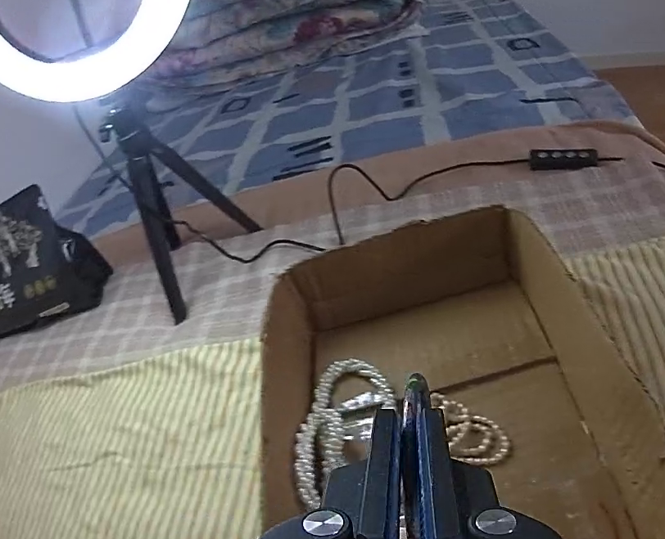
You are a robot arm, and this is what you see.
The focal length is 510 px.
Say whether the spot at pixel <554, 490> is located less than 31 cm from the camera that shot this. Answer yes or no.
Yes.
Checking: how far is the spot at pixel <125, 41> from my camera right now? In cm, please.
Approximately 34.7 cm.
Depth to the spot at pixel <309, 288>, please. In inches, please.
Approximately 13.7 in.
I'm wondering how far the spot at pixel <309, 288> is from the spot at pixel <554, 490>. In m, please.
Approximately 0.206 m.
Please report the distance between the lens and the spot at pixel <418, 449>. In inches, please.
Approximately 4.3 in.
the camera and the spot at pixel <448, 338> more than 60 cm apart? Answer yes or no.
No.
